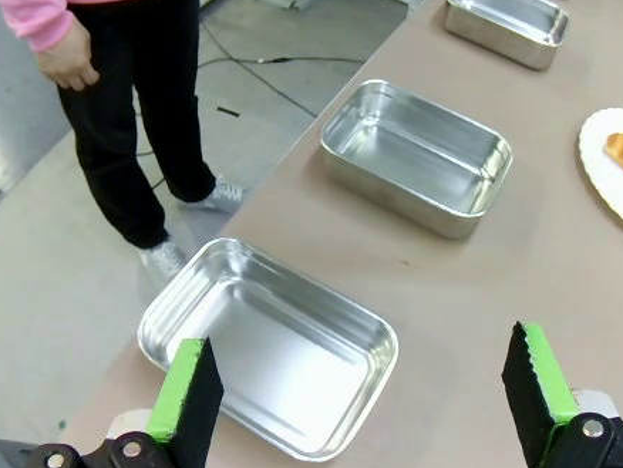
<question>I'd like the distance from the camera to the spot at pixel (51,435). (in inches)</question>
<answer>44.3</answer>
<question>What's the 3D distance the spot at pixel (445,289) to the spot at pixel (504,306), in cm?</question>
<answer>6.1</answer>
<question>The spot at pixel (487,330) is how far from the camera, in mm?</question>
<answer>461</answer>
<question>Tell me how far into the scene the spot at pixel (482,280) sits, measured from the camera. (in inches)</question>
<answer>19.3</answer>
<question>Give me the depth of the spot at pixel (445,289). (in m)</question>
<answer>0.483</answer>
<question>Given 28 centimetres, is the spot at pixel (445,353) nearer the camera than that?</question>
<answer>No.</answer>
